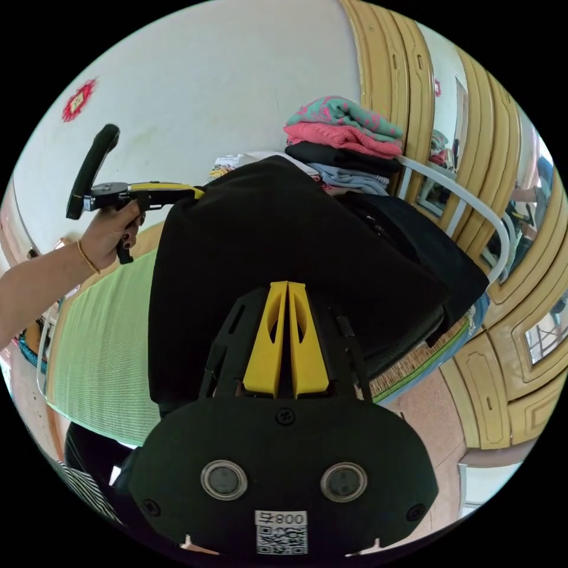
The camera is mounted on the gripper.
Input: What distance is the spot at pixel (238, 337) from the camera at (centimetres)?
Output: 7.8 cm.
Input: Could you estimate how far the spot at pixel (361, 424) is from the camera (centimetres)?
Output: 4.0 cm.
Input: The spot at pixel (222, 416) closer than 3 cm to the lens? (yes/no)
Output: No.
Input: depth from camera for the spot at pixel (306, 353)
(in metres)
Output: 0.073 m.
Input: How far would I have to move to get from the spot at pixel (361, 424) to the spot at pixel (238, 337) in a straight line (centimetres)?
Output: 6.5 cm.
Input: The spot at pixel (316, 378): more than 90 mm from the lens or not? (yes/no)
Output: No.
